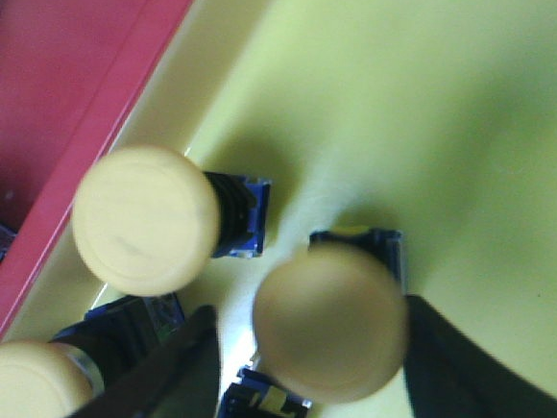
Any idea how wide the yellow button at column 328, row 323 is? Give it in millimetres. About 35 mm
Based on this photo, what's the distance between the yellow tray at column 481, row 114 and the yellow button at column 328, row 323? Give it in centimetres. About 11.1 cm
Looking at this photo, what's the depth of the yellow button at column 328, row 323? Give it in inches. About 4.3 in
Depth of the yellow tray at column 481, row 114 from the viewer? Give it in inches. About 7.0 in
